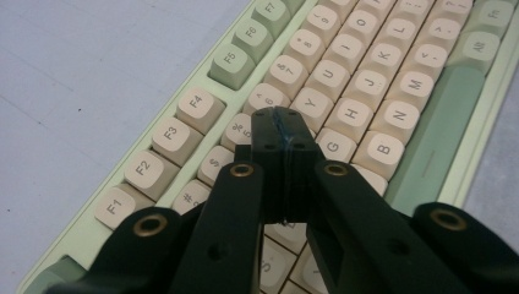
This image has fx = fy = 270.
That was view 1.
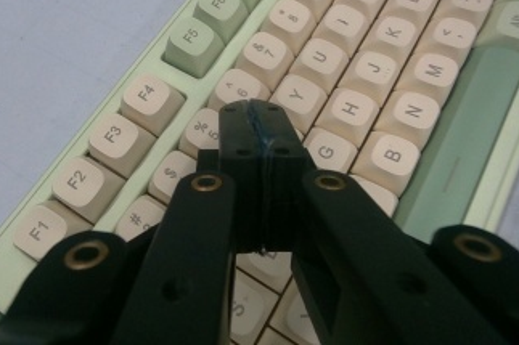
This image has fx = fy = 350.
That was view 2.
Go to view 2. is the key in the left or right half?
Left
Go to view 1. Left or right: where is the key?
Left
